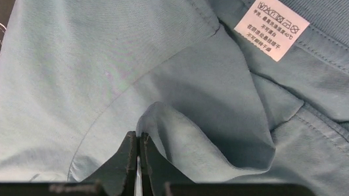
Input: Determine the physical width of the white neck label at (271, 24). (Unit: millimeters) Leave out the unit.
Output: 25
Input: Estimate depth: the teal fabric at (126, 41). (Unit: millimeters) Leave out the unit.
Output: 152
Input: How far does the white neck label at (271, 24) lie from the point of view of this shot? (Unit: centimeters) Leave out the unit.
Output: 11.1
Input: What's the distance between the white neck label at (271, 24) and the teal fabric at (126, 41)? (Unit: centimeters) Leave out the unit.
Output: 7.7
